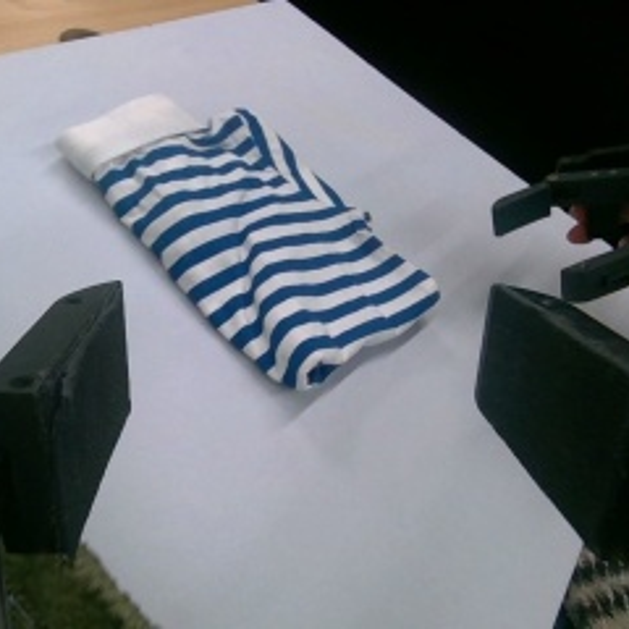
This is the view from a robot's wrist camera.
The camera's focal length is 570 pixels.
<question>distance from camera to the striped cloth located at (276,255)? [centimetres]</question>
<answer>Looks like 34.2 cm.</answer>
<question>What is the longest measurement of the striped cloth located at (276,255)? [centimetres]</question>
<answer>It measures roughly 21.4 cm.</answer>
